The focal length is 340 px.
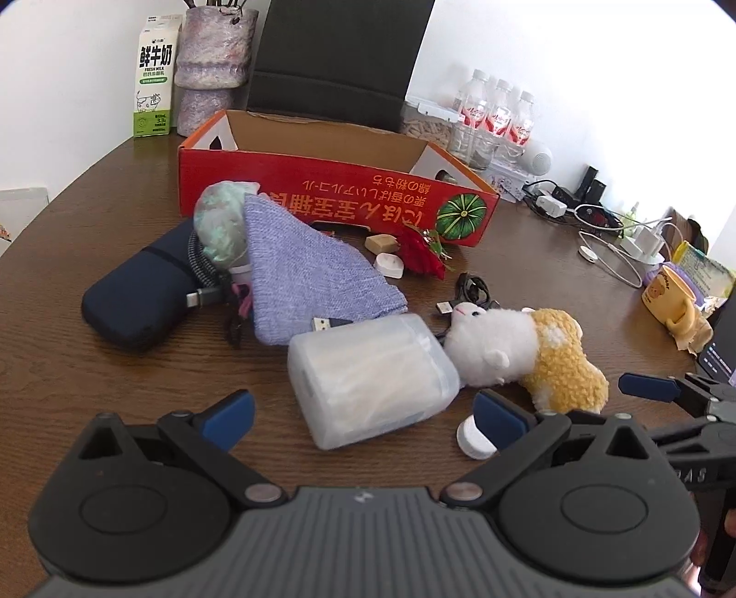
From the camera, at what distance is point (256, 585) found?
1.40 inches

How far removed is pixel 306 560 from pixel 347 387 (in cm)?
13.0

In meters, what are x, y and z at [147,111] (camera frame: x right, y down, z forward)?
(-0.382, -0.345, 0.440)

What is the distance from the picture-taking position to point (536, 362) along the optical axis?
223mm

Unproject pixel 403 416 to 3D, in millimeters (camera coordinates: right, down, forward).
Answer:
(21, 60, 182)

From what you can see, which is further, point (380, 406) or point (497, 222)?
point (497, 222)

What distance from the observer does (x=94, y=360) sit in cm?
17.3

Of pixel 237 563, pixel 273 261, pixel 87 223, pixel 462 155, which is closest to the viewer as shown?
pixel 237 563

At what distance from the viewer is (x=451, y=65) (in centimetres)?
54.5

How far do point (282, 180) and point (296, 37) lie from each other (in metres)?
0.328

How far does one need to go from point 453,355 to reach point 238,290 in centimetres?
14.7

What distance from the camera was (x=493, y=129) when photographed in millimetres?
594

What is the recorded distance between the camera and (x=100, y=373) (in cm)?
16.9

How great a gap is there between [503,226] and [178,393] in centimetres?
49.4

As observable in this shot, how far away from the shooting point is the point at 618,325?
1.251ft

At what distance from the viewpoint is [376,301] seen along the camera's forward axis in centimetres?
27.0

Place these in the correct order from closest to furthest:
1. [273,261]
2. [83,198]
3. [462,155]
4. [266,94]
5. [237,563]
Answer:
[237,563] < [273,261] < [83,198] < [266,94] < [462,155]

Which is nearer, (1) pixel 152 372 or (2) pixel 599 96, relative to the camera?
(1) pixel 152 372

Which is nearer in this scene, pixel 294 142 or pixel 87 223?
pixel 87 223

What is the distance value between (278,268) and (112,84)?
67.8 centimetres

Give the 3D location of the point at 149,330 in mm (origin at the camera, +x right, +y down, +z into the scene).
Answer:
(-132, 14, 181)

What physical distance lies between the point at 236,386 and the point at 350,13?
1.783 feet

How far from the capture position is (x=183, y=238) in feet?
0.771
